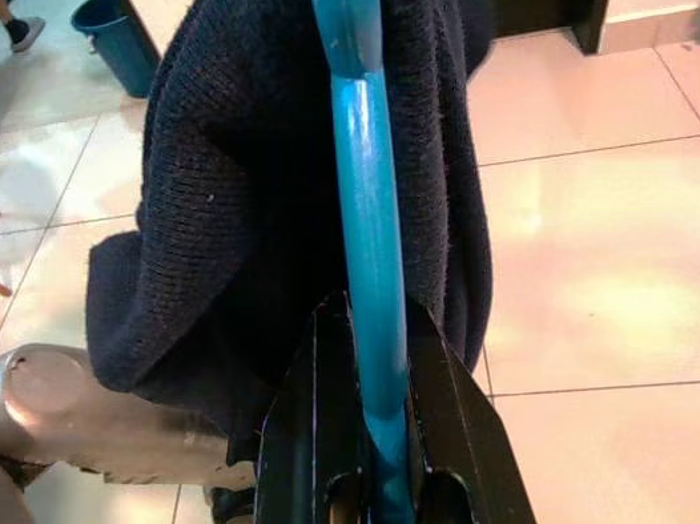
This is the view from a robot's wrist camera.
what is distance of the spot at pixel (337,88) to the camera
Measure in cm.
6.7 centimetres
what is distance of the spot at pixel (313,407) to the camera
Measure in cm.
7.0 centimetres
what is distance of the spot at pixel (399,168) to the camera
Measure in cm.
8.5 centimetres
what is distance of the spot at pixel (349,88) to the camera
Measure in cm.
6.7 centimetres
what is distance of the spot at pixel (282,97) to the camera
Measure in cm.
8.3 centimetres
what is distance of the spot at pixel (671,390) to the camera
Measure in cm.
87.5 centimetres
